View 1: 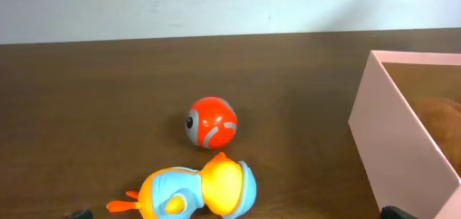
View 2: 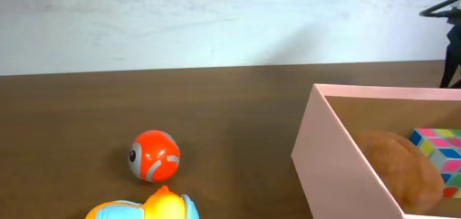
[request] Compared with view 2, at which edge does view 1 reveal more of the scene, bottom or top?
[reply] Bottom.
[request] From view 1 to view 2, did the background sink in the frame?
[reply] Yes.
